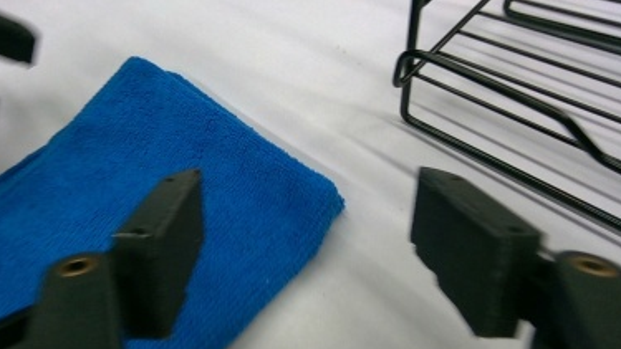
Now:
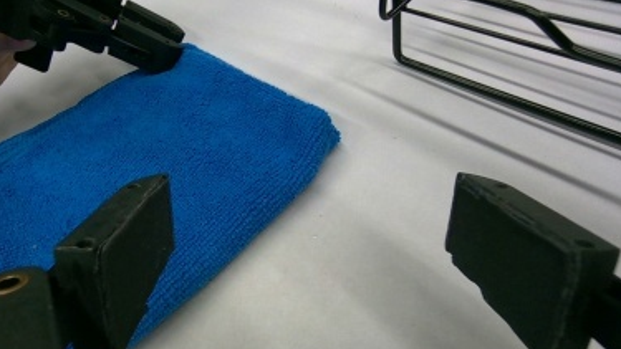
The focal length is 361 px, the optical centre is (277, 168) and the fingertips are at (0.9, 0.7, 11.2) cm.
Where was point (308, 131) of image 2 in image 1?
[313, 204]
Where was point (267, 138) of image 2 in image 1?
[267, 204]
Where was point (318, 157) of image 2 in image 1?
[323, 232]
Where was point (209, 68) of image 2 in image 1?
[199, 113]
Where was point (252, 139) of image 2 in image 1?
[251, 205]
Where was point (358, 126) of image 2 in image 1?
[363, 191]
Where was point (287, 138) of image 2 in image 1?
[290, 207]
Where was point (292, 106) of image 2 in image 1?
[295, 173]
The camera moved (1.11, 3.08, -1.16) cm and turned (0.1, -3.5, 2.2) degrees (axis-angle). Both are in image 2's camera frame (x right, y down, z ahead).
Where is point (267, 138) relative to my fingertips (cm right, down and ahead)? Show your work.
Match in image 1: (267, 204)
Lens distortion: small
Without the rotation = (267, 204) rotated by (-0.1, 3.5, -2.2) degrees = (290, 205)
Shift in y = 205 − 138 = 67 px
Pixels from centre = 205 − 168 = 37 px
Depth = (focal length × move down − pixels from centre × move ahead) / shift = (361 × 3.08 − 37 × (-1.16)) / 67 = (1111.88 − (-42.92)) / 67 = 1154.8 / 67 = 17.2 cm
Right of the camera = (x − centre x) × depth / focal length = (267 − 277) × 17.2 / 361 = -0.5 cm
Down from the camera = (y − centre y) × depth / focal length = (138 − 168) × 17.2 / 361 = -1.4 cm
From the fingertips = (right, down, depth) − fingertips = (-0.5, -1.4, 17.2) − (0.9, 0.7, 11.2) = (-1.4, -2.1, 6.0) cm
If I closed now, would that point be between the fingertips? no
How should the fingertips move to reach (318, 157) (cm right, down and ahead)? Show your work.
Match in image 1: (323, 232)
Lens distortion: small
Without the rotation = (323, 232) rotated by (-0.1, 3.5, -2.2) degrees = (348, 231)
Shift in y = 231 − 157 = 74 px
Pixels from centre = 231 − 168 = 63 px
Depth = (focal length × move down − pixels from centre × move ahead) / shift = (361 × 3.08 − 63 × (-1.16)) / 74 = (1111.88 − (-73.08)) / 74 = 1184.96 / 74 = 16.0 cm
Right of the camera = (x − centre x) × depth / focal length = (318 − 277) × 16.0 / 361 = 1.8 cm
Down from the camera = (y − centre y) × depth / focal length = (157 − 168) × 16.0 / 361 = -0.5 cm
From the fingertips = (right, down, depth) − fingertips = (1.8, -0.5, 16.0) − (0.9, 0.7, 11.2) = (0.9, -1.2, 4.8) cm
If I closed now, would that point be between the fingertips? no
